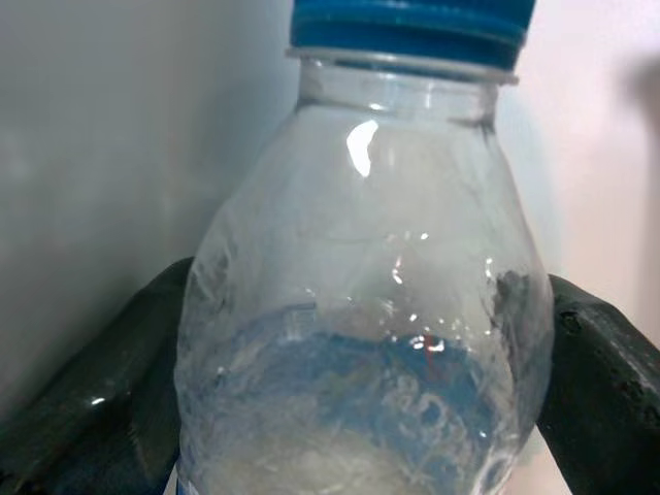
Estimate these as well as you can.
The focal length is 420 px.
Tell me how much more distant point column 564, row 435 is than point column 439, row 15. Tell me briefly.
Point column 564, row 435 sits 2.0 centimetres further back.
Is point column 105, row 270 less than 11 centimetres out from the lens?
Yes
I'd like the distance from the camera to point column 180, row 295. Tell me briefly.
7.1 centimetres.
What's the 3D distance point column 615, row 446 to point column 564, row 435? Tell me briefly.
About 1.1 centimetres, straight-line.
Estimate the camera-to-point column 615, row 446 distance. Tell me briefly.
Its depth is about 6.3 centimetres.
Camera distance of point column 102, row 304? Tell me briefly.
7.5 centimetres or so.
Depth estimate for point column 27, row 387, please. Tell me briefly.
The camera is 7.0 centimetres from point column 27, row 387.
